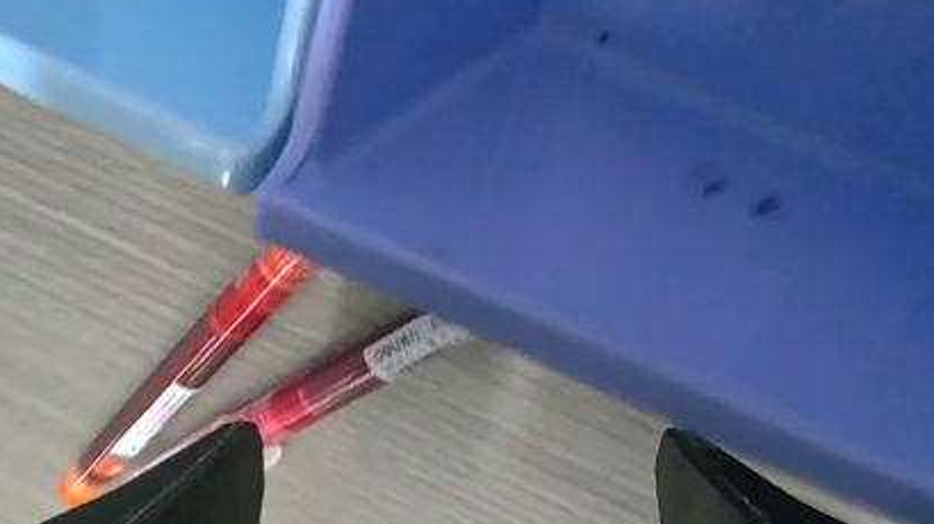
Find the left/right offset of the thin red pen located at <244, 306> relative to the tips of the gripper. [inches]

Left: 1.6 in.

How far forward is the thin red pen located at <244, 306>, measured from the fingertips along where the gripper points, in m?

0.029 m.

